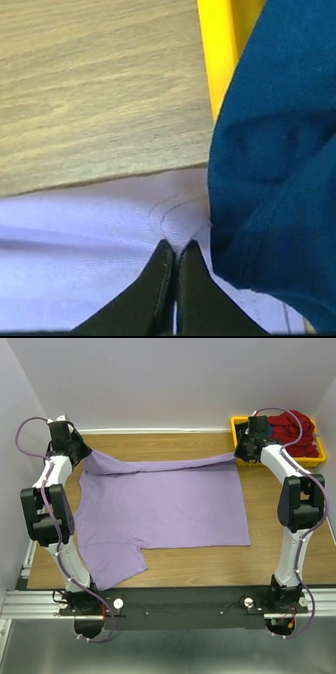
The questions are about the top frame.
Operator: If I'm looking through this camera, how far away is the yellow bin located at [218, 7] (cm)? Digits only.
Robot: 16.3
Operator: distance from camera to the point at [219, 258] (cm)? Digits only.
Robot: 14.8
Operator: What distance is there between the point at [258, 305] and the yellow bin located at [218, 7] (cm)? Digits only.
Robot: 13.8
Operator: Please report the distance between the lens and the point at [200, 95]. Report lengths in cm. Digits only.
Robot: 23.1
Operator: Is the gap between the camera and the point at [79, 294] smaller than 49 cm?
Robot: Yes
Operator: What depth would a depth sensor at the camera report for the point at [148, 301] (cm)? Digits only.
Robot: 9.5
